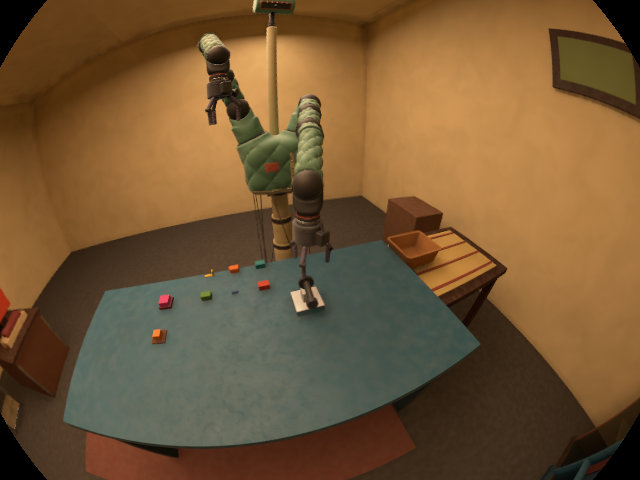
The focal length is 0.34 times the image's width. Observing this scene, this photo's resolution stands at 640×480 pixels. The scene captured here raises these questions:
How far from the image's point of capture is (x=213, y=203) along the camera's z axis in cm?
309.2

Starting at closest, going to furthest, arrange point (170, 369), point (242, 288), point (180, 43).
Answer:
point (170, 369), point (242, 288), point (180, 43)

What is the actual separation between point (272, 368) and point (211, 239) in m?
2.480

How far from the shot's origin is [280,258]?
1387 mm

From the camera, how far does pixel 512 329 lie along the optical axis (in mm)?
1303

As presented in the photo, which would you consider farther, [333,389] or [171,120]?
[171,120]

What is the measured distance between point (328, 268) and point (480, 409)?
140.2cm

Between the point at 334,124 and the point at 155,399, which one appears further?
the point at 334,124

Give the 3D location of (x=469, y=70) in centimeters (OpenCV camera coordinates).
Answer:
(137.1, -155.4, 124.0)

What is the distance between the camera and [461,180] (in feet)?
5.883

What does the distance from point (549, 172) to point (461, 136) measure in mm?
945

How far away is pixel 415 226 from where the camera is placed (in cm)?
178.0

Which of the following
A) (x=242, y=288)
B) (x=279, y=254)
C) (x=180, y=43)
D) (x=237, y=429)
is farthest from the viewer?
(x=180, y=43)

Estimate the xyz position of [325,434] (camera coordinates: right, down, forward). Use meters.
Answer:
(0.030, 1.068, 0.869)

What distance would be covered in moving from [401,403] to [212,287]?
1161 mm

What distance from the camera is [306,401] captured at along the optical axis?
46.2cm

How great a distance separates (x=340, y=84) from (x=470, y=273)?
3.147 m

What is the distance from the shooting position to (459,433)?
74.6 centimetres

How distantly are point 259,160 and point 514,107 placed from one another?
1932 millimetres

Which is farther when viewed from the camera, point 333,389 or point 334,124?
point 334,124

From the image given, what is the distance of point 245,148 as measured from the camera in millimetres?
916

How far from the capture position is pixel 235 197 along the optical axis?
3.172 m

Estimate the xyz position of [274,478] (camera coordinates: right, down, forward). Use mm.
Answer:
(-234, 1224, 622)
